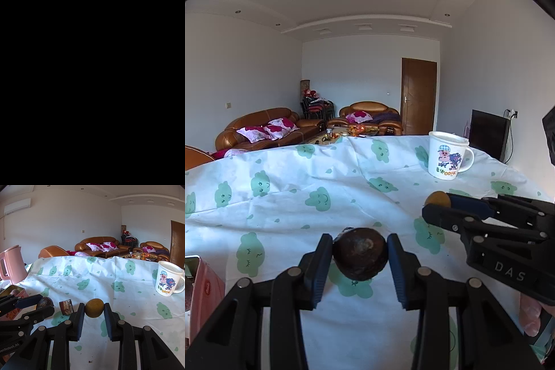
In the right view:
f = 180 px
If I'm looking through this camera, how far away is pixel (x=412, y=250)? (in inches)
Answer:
7.8 inches
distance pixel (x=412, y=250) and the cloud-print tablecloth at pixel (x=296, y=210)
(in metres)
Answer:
0.182 metres
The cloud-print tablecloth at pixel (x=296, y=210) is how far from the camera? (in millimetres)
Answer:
256 millimetres
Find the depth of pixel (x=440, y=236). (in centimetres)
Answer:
21.3 centimetres
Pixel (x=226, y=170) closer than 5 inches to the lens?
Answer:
no
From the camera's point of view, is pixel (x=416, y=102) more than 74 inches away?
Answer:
yes
